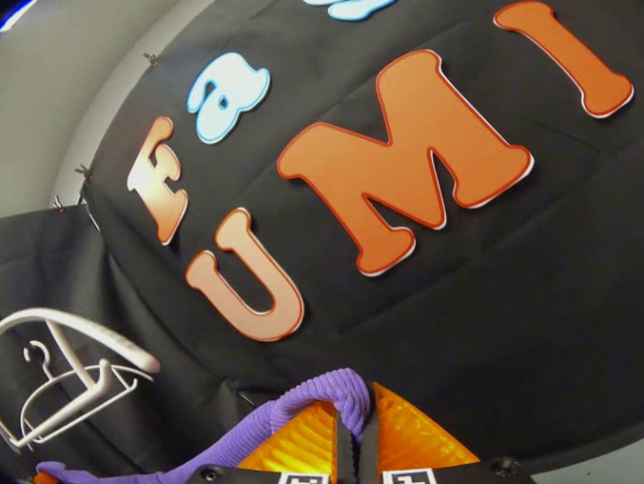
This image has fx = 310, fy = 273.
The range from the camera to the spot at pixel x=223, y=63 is 25.3 inches.
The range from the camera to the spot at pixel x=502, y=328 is 20.3 inches.
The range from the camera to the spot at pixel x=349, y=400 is 4.2 inches.
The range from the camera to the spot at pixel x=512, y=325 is 19.9 inches.
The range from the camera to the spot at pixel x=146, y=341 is 31.0 inches.
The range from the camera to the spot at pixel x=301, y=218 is 22.8 inches.
